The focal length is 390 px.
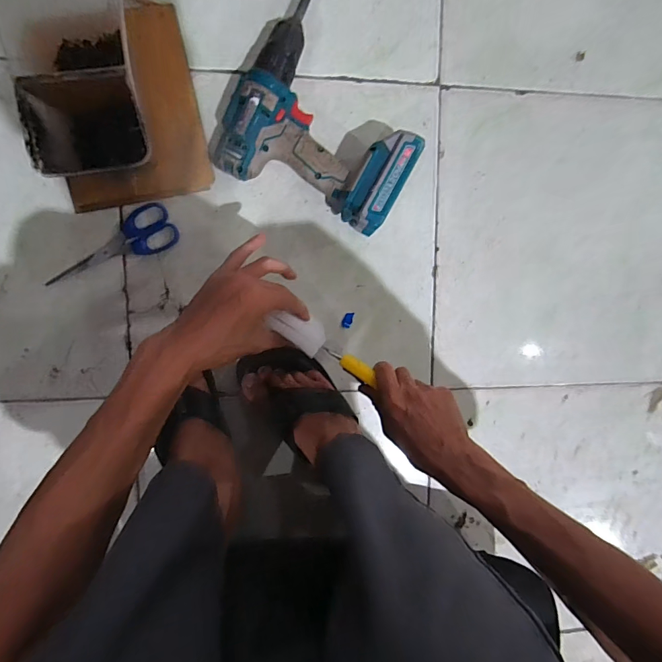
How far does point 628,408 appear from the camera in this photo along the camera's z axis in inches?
23.46

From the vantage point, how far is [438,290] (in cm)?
53.5

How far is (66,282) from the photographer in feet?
1.584

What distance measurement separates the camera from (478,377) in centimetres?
55.8

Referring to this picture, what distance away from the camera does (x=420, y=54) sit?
1.630 ft

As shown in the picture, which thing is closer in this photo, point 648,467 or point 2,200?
point 2,200

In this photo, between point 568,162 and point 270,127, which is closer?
point 270,127

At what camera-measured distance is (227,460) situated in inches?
18.03

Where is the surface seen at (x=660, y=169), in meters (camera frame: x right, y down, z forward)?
(0.458, -0.225, 0.544)

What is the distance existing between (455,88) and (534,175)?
15.5 centimetres

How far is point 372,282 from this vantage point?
0.518 metres

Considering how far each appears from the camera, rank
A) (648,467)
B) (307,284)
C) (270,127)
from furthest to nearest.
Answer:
(648,467)
(307,284)
(270,127)

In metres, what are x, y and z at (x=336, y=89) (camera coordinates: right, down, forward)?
(0.007, -0.303, 0.491)

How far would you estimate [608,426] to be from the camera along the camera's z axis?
592mm

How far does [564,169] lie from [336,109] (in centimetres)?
31.3

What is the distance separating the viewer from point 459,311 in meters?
0.543

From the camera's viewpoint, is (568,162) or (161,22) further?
(568,162)

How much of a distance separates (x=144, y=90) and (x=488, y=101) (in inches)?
16.56

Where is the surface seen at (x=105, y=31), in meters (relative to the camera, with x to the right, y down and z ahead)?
(-0.243, -0.324, 0.424)

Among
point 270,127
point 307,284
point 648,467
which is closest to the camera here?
point 270,127

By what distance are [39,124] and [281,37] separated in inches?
10.63

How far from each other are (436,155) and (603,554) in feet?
1.520

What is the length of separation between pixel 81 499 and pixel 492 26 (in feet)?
2.229
